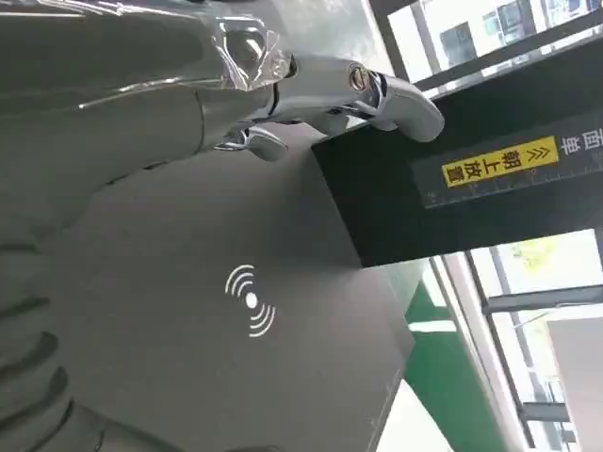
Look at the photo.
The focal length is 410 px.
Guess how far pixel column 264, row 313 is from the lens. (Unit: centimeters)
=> approx. 32.2 centimeters
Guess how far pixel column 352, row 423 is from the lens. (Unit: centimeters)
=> approx. 37.6 centimeters
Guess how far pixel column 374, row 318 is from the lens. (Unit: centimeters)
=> approx. 45.6 centimeters
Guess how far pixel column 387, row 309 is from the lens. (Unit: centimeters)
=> approx. 48.6 centimeters
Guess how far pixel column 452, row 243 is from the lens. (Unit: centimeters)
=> approx. 38.9 centimeters
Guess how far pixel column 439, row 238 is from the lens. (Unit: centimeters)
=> approx. 39.5 centimeters
